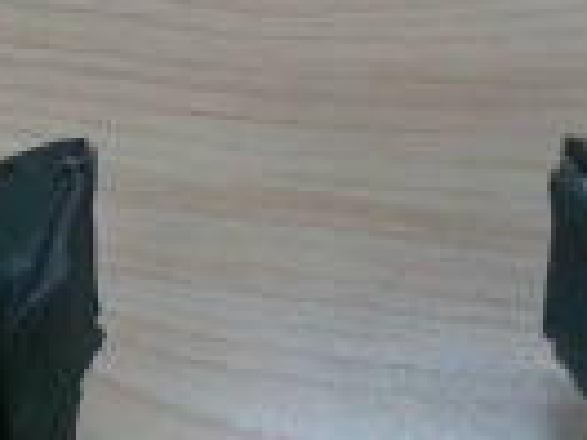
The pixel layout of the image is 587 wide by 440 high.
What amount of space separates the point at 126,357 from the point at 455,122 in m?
0.06

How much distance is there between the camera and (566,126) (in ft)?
0.49

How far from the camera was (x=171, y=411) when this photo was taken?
0.14 metres

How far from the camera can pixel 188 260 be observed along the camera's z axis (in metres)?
0.15

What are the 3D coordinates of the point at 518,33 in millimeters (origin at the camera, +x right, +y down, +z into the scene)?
(37, -31, 161)

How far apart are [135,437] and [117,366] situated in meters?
0.01

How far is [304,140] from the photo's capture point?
0.520 feet

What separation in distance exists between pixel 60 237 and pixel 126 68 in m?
0.10

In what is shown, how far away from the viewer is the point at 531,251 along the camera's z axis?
0.14 m

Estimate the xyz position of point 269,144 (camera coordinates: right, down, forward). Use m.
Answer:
(-0.004, -0.013, 0.159)

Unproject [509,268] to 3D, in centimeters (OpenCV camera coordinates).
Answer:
(3.0, 0.7, 13.8)

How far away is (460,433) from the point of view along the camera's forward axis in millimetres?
127

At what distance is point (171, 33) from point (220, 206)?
0.138ft

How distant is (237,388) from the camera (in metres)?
0.14

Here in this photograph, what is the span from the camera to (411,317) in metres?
0.14

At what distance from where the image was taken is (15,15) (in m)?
0.19

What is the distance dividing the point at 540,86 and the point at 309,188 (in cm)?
4.0
